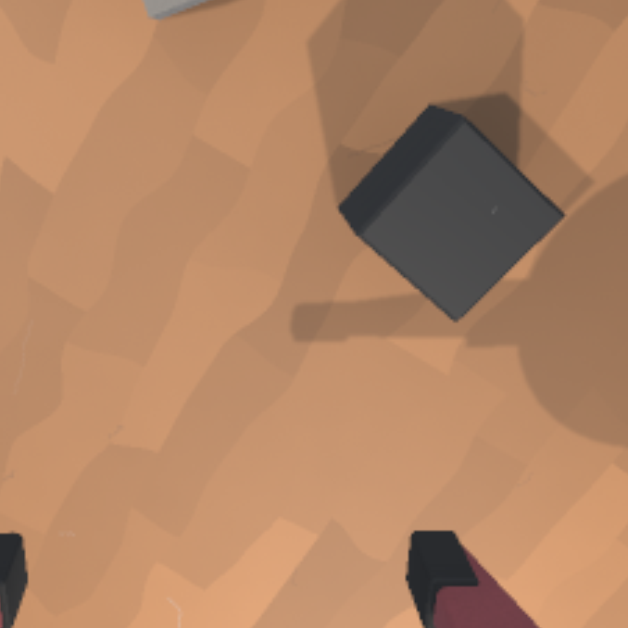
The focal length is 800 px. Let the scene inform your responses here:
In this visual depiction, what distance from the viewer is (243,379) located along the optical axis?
0.854 ft

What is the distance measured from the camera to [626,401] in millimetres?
277

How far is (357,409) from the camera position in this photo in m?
0.268

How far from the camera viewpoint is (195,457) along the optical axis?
26.7cm

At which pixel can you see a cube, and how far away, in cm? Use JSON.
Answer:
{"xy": [448, 209], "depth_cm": 21.2}

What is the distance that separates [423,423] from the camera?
0.272 metres

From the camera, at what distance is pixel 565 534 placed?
292mm

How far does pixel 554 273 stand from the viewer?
10.26 inches
